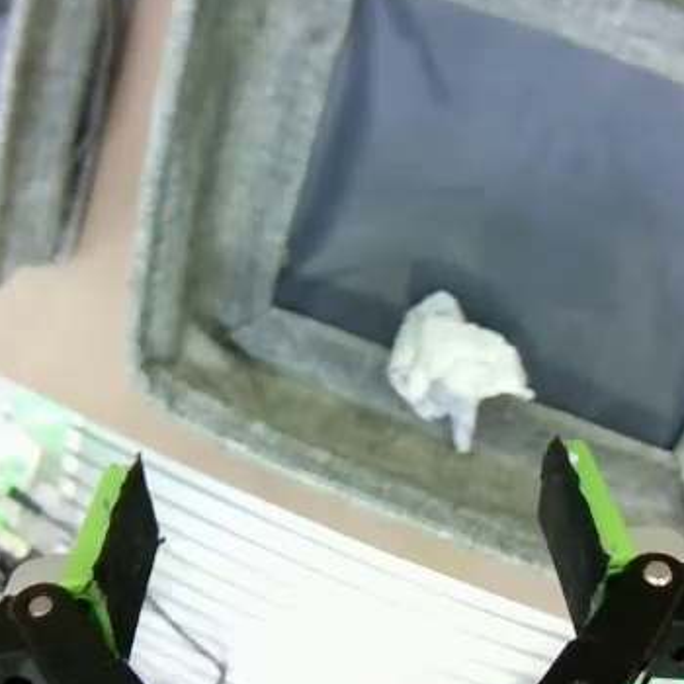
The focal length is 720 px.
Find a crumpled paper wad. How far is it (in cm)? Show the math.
Position in the image: (456, 366)
Opposite edges: (414, 410), (493, 332)
Span in pixels = sqrt((493 - 414)^2 + (410 - 332)^2) = 111 px
Actual span ≈ 4.9 cm
Depth = focal length * actual span / span in pixels = 720 * 4.9 / 111 = 31.8 cm
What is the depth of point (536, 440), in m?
0.322
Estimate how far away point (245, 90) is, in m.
0.293
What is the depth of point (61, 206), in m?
0.328
